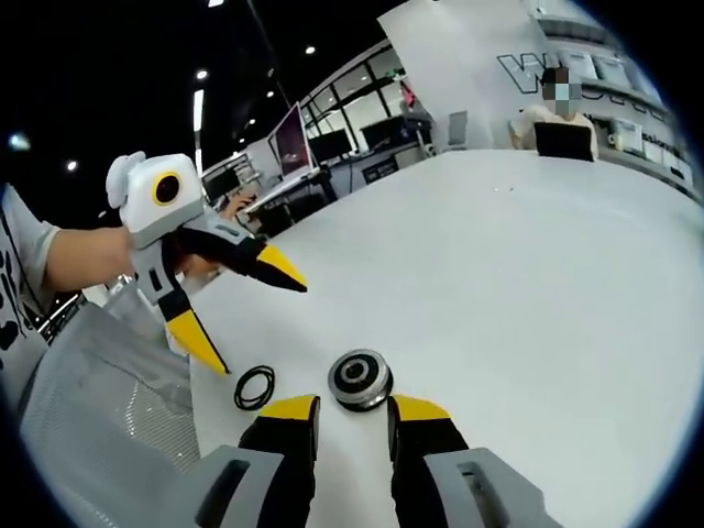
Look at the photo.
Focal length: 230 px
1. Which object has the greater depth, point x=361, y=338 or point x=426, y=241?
point x=426, y=241
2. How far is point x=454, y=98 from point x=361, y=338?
92.2 inches
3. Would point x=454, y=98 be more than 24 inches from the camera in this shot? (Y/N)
Y
